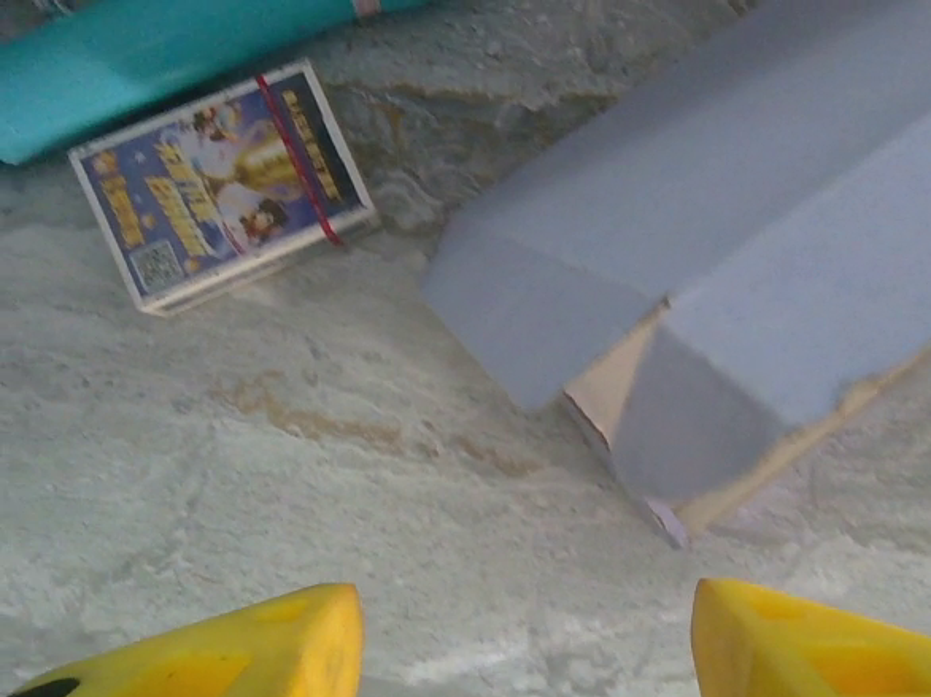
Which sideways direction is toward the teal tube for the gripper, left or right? Left.
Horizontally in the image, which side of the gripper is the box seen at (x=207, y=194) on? Left.
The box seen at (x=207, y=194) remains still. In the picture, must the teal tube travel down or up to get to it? Down.
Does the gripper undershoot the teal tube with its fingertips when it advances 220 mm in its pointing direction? No.
